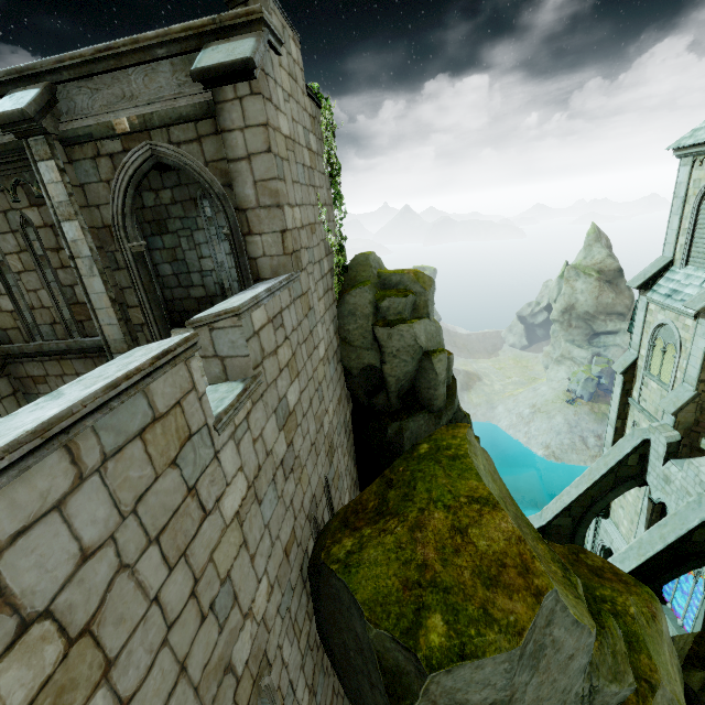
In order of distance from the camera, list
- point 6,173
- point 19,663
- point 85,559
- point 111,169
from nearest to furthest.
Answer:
point 19,663 → point 85,559 → point 111,169 → point 6,173

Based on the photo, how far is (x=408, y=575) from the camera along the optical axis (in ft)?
13.7

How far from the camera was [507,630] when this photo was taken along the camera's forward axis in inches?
144

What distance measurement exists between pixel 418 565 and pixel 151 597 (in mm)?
2958

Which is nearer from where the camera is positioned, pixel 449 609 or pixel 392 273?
pixel 449 609

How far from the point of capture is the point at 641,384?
18.9 meters

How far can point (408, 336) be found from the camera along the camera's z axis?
320 inches

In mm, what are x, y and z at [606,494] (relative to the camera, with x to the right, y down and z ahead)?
(12808, 7140, 17781)

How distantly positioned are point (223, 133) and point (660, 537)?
19321mm

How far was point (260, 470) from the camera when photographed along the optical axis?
4.12 metres

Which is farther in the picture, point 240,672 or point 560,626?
point 560,626

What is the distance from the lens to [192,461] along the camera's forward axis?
2912 millimetres

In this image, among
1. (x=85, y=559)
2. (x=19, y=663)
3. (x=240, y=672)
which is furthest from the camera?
(x=240, y=672)

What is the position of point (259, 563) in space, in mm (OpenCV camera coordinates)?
(-1041, 2360, 3943)

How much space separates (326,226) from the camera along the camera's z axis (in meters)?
8.02

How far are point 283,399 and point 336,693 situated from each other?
600cm

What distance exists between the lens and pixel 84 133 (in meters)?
5.58

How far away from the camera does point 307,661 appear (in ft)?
17.2

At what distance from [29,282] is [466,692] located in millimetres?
9764

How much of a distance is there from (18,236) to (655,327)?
24.0 m

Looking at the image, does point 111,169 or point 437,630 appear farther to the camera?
point 111,169

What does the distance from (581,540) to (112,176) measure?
81.2 ft

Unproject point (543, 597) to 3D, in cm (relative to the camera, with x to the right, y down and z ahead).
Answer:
(210, 270, 388)
